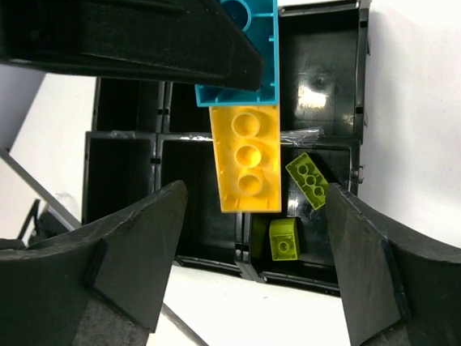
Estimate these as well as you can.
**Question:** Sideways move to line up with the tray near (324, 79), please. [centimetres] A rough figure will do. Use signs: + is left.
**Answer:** -8

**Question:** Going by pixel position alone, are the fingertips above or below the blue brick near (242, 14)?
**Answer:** below

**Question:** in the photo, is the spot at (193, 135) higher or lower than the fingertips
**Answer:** higher

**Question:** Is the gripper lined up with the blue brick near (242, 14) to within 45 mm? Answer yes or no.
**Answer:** no

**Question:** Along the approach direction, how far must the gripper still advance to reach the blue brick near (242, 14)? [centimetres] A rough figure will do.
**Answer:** 3

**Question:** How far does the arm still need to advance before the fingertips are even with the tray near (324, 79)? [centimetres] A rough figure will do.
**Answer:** 25

